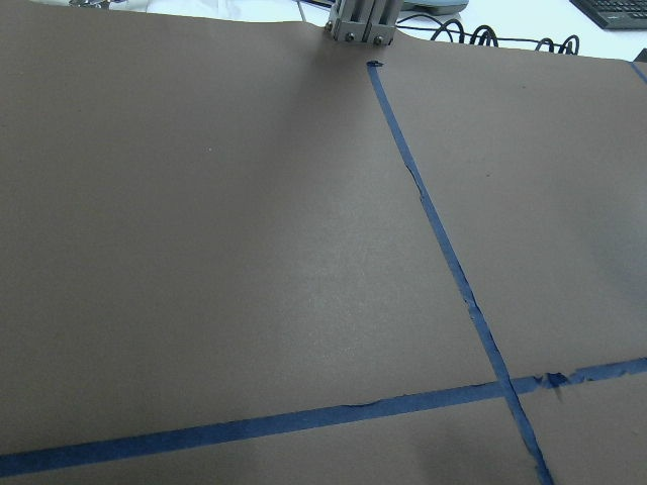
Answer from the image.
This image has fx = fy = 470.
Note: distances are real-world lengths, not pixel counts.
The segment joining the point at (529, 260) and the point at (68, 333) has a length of 32.9 cm.
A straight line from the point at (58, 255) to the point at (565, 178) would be 43.2 cm long.
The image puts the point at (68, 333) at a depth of 26.3 cm.
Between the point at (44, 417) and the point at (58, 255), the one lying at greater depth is the point at (58, 255).
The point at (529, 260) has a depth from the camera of 37.5 cm.
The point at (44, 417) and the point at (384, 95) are 38.3 cm apart.
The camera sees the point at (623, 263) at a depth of 39.8 cm.
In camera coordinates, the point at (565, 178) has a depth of 45.0 cm.
